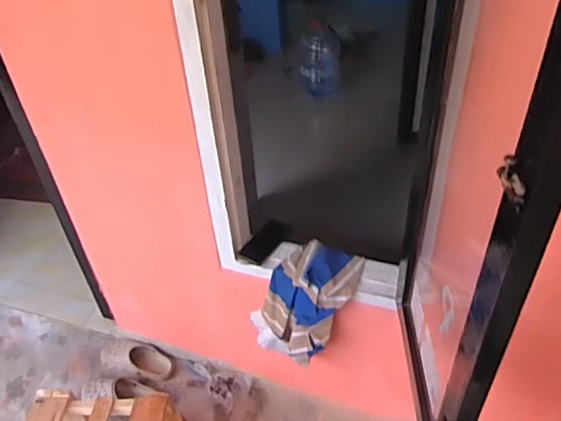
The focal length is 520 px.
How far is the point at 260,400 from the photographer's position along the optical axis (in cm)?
167.6

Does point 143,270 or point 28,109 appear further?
point 143,270

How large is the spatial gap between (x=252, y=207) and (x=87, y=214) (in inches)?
28.77

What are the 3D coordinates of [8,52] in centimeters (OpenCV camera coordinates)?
(-61.9, -36.0, 117.9)

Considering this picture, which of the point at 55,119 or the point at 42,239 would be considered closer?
the point at 55,119

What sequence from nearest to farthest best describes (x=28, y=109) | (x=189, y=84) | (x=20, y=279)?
(x=189, y=84)
(x=28, y=109)
(x=20, y=279)

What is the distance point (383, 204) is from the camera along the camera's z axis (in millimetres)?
1955

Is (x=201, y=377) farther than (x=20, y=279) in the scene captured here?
No

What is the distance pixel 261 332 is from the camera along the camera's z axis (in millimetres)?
1421

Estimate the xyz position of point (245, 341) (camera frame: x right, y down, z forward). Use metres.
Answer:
(-0.113, 0.428, 1.688)

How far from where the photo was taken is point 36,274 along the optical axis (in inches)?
86.94

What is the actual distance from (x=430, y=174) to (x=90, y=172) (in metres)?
0.920

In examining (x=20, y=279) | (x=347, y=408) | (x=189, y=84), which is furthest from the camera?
(x=20, y=279)

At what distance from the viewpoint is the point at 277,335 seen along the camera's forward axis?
55.17 inches

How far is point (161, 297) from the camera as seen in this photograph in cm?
169.4

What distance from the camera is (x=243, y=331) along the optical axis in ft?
5.454

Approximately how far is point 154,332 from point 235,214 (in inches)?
28.32

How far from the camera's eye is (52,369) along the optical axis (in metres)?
1.821

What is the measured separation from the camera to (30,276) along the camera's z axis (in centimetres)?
220.4

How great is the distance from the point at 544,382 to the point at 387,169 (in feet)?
3.009

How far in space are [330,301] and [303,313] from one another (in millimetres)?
93

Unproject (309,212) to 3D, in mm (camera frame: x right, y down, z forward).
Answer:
(112, 9, 2022)

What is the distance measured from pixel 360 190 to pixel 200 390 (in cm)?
92.1
